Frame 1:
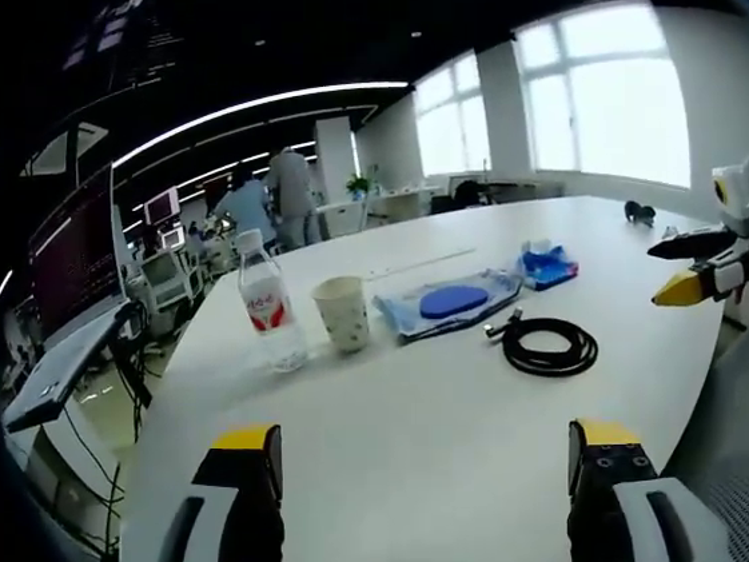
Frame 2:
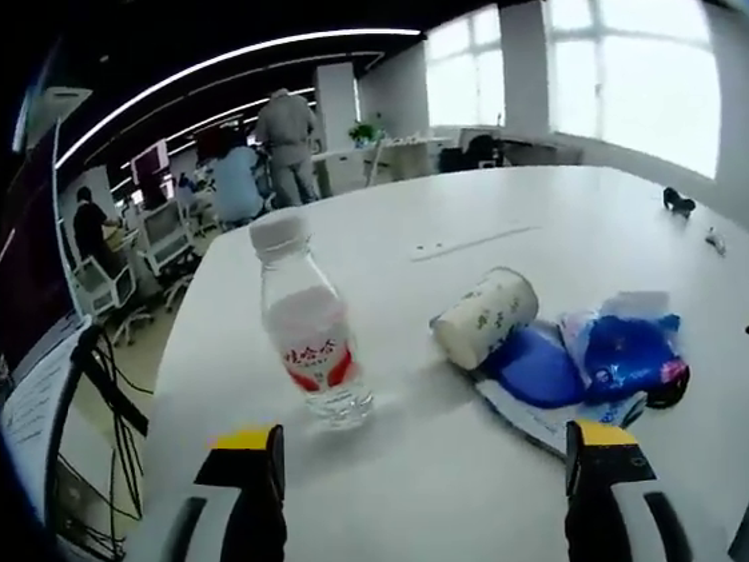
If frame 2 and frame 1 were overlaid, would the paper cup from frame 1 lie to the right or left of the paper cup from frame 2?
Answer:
left
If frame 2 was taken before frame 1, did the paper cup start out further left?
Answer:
no
